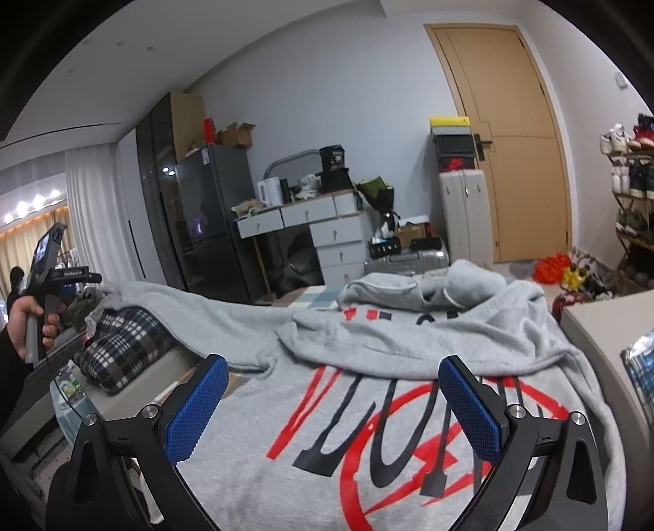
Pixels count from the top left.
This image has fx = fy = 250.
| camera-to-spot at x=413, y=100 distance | 1.49 m |
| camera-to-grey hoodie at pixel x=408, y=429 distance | 0.23 m |
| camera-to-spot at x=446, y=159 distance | 1.34 m |
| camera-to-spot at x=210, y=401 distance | 0.08 m |
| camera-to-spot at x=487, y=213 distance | 1.23 m |
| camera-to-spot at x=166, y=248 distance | 2.28 m |
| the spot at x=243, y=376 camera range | 0.40 m |
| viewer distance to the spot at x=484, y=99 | 1.28 m |
